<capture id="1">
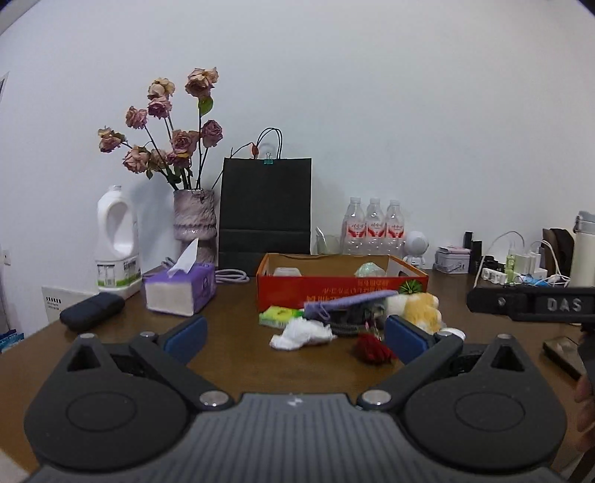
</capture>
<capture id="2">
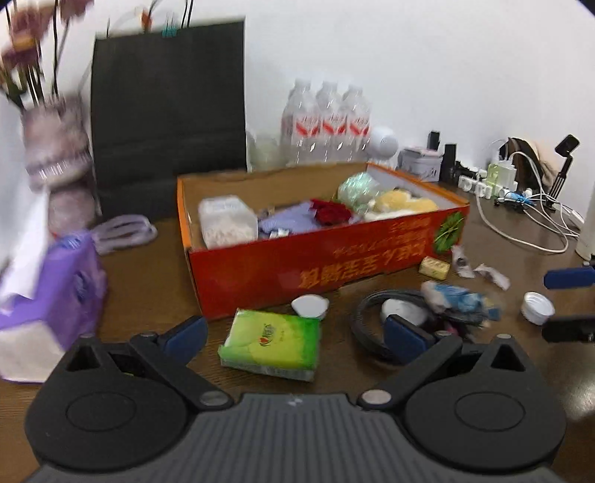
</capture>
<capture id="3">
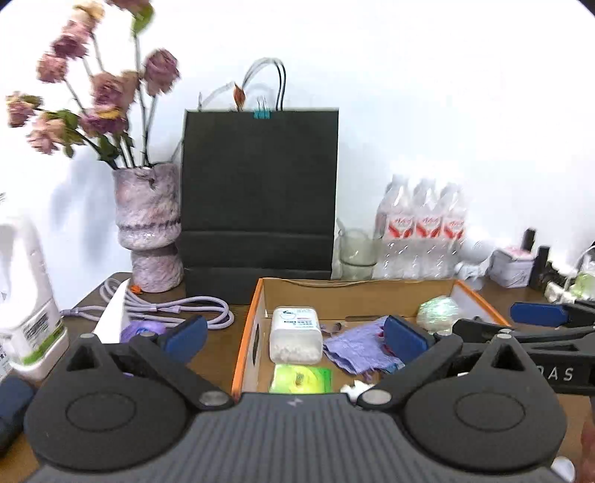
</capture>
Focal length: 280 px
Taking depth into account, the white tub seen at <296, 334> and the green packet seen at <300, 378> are 61mm apart.
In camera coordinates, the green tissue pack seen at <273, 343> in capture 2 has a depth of 177mm.
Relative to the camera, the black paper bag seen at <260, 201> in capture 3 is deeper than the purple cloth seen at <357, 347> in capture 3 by 86mm.
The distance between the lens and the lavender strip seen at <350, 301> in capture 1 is 392mm.
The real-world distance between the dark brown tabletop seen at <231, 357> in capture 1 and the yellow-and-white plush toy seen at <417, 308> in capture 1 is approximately 273mm.
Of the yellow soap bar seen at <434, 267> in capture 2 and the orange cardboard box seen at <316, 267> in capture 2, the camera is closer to the orange cardboard box.
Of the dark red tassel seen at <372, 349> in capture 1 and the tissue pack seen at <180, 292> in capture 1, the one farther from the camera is the tissue pack.
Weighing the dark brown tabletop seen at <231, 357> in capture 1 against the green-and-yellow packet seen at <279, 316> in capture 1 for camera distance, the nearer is the dark brown tabletop.
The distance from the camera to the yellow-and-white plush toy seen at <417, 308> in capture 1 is 379mm.
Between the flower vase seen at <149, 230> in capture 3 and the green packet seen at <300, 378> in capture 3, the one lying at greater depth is the flower vase.
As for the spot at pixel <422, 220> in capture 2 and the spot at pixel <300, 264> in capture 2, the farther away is the spot at pixel <422, 220> in capture 2.
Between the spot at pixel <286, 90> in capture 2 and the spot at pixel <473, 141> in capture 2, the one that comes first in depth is the spot at pixel <286, 90> in capture 2.
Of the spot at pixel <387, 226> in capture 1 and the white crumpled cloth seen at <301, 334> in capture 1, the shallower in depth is the white crumpled cloth seen at <301, 334> in capture 1.
